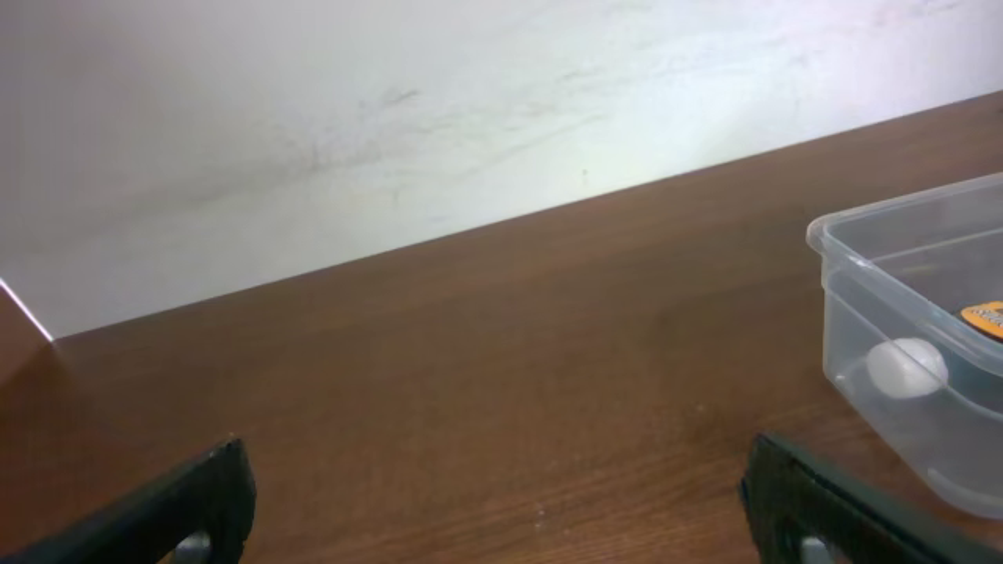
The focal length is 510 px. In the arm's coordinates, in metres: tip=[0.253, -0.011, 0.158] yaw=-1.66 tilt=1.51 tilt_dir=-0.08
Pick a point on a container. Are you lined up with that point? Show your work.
Container: pixel (911, 249)
Spot straight below the gripper: below the picture
Gap right in the picture ≈ 0.213 m
Gap up in the picture ≈ 0.189 m
Picture right, in the arm's axes = (cos(yaw), sin(yaw)) = (cos(-1.66), sin(-1.66)) = (-0.089, -0.996)
Picture up, in the arm's axes = (-sin(yaw), cos(yaw)) = (0.996, -0.089)
Move = gap right · picture right + gap up · picture up = 0.213 · (-0.089, -0.996) + 0.189 · (0.996, -0.089) = (0.169, -0.229) m
Goal = tip + move = (0.253, -0.011) + (0.169, -0.229) = (0.422, -0.240) m
Distance to move = √(0.169² + (-0.229)²) = 0.285 m
Lined up (within 0.02 m)? 0.285 ≥ 0.02, so no
